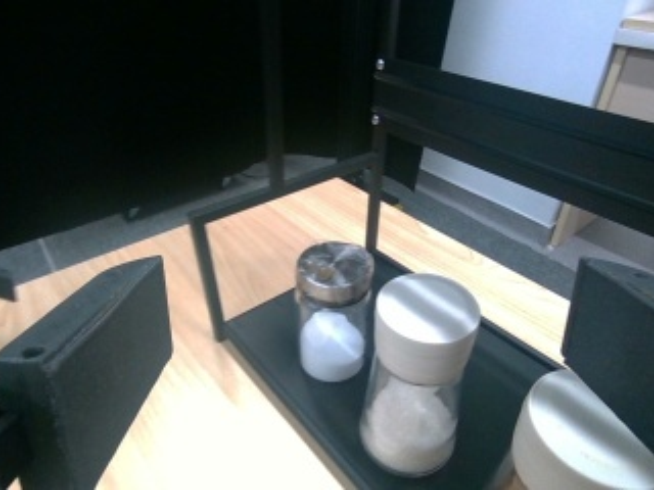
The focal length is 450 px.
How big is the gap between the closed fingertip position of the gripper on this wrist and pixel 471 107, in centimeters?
24.4

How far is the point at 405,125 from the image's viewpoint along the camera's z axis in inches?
14.68

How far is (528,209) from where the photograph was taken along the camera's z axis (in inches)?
69.49

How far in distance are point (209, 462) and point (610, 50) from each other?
5.104 ft

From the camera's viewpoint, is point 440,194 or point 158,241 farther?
point 440,194

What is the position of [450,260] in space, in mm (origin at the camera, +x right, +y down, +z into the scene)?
(155, 19, 558)

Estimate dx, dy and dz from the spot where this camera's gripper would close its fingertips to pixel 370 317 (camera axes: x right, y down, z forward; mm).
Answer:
(36, 68, 347)

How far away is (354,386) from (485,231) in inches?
62.17

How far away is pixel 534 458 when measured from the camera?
0.192 metres

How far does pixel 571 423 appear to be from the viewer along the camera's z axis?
0.195 meters

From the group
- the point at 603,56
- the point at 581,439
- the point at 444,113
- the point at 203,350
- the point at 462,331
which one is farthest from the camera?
the point at 603,56

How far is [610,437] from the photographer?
0.622ft

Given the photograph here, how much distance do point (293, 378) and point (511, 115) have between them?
0.273m

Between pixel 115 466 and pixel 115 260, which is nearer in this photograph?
pixel 115 466

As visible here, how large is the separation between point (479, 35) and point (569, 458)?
5.764ft

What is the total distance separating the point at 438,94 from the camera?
0.332 m

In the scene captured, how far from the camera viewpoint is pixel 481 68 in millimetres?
1676

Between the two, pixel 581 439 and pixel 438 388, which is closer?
pixel 581 439

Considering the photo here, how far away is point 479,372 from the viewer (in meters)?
0.392

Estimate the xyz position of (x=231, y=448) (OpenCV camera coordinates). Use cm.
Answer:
(-7.5, 16.1, 35.1)

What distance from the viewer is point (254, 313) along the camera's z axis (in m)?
0.464

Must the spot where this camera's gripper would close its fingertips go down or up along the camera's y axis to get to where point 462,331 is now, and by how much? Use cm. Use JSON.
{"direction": "down", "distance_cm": 4.1}

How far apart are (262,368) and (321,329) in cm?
7.8

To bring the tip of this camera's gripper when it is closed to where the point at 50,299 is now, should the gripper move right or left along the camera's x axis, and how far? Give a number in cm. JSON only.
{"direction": "left", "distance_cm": 32.4}

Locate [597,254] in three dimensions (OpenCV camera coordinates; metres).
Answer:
(1.025, 0.035, 1.675)

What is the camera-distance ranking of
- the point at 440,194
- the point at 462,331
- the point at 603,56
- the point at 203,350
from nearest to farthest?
1. the point at 462,331
2. the point at 203,350
3. the point at 603,56
4. the point at 440,194
